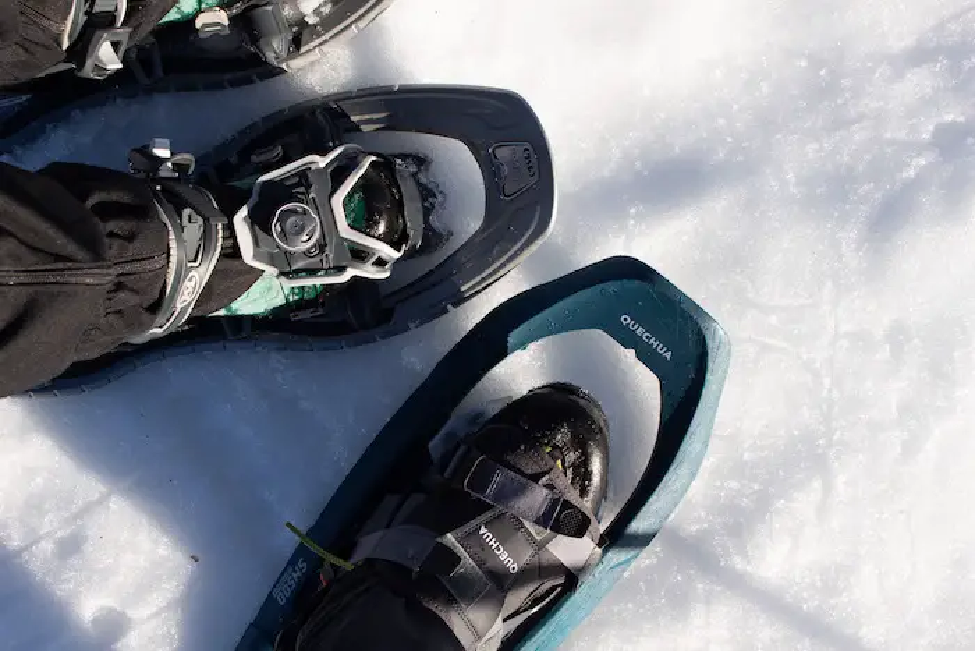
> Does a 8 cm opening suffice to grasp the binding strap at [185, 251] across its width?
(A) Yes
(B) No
A
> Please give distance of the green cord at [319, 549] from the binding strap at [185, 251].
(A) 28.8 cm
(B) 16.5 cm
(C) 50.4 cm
A
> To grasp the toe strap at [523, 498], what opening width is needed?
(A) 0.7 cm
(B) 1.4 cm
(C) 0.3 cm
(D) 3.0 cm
D
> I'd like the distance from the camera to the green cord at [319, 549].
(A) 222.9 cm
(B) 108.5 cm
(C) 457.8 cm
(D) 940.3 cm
B
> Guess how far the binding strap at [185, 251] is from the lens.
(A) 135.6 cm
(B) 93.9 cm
B
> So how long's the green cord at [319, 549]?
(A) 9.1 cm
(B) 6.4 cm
B
